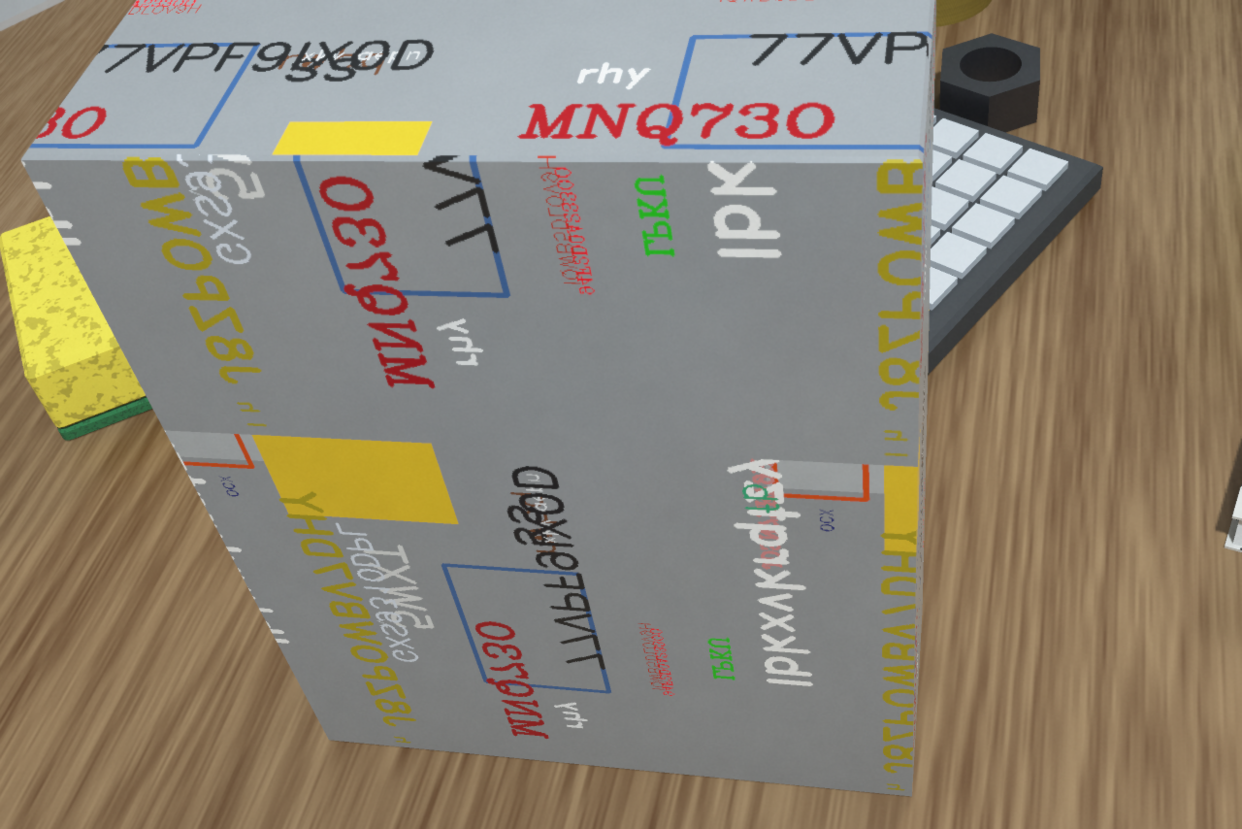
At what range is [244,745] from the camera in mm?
440

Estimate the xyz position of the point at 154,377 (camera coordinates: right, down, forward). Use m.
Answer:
(-0.103, -0.008, 0.324)

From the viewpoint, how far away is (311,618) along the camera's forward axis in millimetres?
387

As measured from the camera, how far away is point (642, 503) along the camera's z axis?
32.5 cm

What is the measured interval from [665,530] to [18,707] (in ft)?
0.807

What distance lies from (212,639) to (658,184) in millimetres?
275

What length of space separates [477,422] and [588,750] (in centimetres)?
13.6

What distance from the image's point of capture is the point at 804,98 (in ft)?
0.854

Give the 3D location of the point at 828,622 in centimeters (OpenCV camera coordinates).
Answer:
(4.9, 4.9, 34.6)

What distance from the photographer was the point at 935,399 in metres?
0.497

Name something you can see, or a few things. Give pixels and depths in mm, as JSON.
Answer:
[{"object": "box", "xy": [540, 357], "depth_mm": 297}]

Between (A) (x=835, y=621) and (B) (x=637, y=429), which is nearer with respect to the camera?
(B) (x=637, y=429)

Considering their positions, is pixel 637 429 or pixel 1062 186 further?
pixel 1062 186

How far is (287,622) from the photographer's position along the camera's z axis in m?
0.391

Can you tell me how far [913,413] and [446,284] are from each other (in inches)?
3.73

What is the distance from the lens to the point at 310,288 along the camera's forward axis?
0.964ft

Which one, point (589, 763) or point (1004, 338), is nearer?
point (589, 763)

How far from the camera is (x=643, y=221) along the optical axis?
0.870ft
